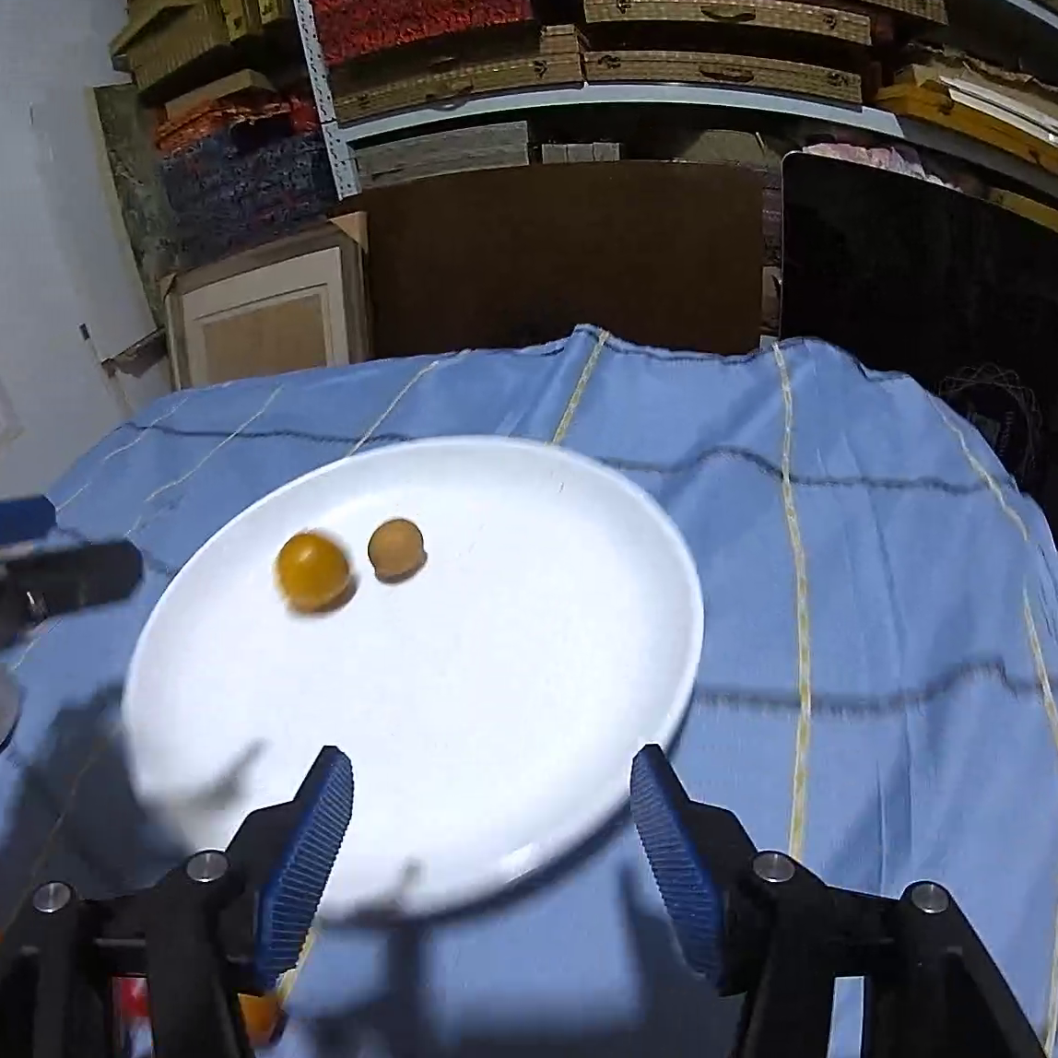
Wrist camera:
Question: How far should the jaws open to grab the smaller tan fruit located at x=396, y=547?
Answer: In reality, the smaller tan fruit located at x=396, y=547 is 0.029m wide.

